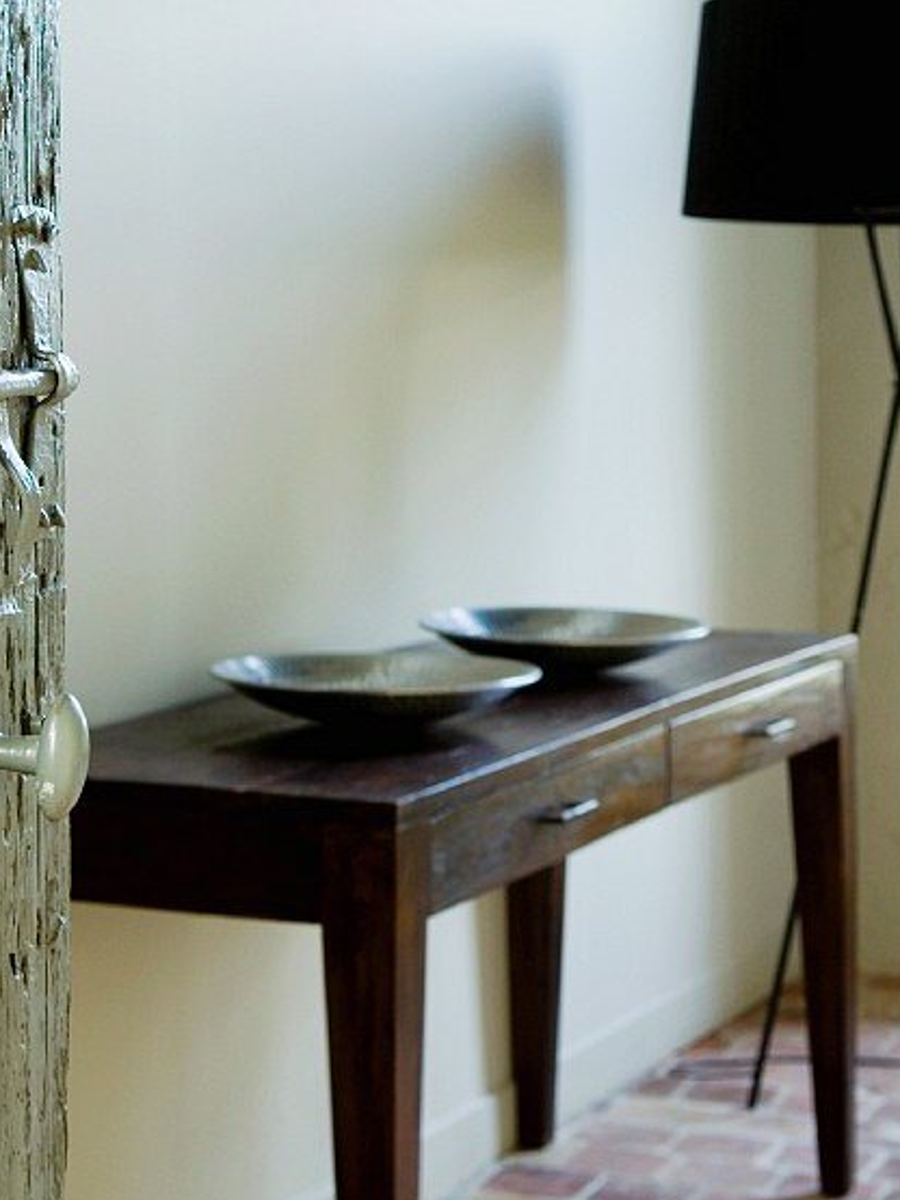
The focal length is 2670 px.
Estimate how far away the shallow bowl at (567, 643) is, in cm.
354.1
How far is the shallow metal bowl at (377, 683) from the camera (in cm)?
307.4
